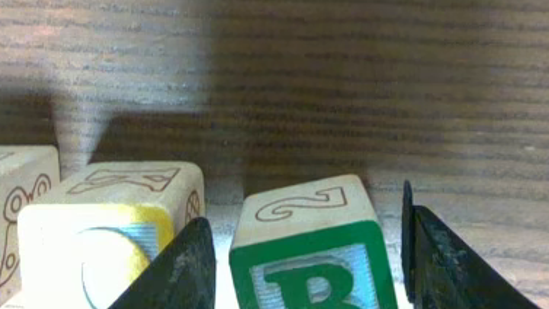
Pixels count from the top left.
Determine the left-right offset of the wooden block at [98, 228] from the fingertips. In cm, please. Tell me briefly. Answer: My estimate is 3.9 cm to the left.
